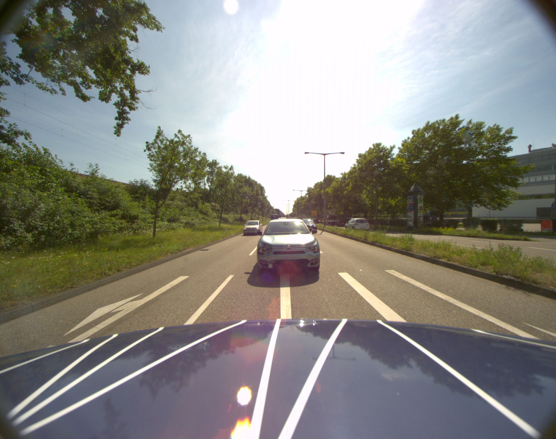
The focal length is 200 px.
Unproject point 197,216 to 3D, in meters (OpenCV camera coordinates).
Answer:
(-10.76, -0.64, 25.84)

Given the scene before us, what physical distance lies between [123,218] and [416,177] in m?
38.9

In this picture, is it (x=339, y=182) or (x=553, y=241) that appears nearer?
(x=553, y=241)

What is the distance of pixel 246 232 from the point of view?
18956mm

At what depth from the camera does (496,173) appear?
79.5 ft

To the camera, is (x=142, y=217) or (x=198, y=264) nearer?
(x=198, y=264)

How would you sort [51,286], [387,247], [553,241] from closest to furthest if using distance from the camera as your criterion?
[51,286] < [387,247] < [553,241]

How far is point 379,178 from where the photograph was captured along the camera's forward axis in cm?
2678

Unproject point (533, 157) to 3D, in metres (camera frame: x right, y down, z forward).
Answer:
(95.79, -24.12, 73.55)

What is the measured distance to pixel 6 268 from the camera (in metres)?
5.60

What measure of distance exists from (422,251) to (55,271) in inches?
477

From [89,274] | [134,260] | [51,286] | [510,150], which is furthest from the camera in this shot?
[510,150]

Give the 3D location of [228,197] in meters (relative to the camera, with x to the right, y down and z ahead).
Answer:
(-7.35, -3.52, 28.48)

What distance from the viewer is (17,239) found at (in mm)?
8179

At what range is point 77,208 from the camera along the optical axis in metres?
11.4

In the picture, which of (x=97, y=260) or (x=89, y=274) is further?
(x=97, y=260)

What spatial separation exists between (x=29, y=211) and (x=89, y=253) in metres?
3.62

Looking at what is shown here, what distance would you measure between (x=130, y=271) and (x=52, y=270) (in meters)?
2.34

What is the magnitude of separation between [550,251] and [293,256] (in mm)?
13470

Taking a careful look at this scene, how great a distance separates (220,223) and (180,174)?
13.0 meters

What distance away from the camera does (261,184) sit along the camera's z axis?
5574 cm

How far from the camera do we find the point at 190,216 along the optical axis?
24.8 m

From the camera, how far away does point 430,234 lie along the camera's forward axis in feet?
61.0
